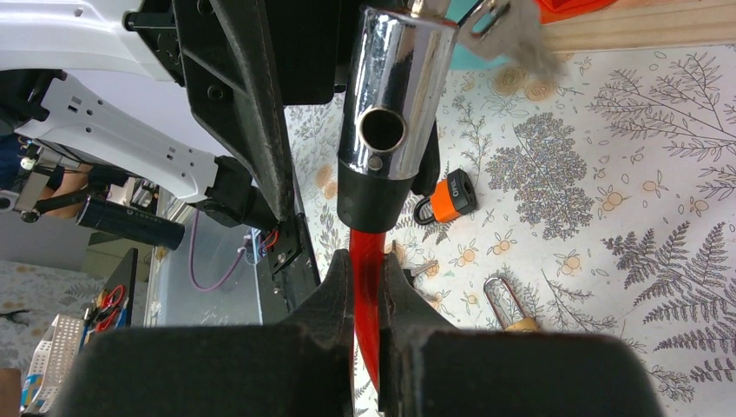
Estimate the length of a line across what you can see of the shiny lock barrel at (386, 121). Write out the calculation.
Real size ≈ 2.6 cm
Edges: (343, 113), (430, 130)
Size in pixels = √((430 - 343)² + (130 - 113)²) = 89 px
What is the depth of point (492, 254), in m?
0.35
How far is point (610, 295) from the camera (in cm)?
27.6
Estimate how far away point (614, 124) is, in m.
0.32
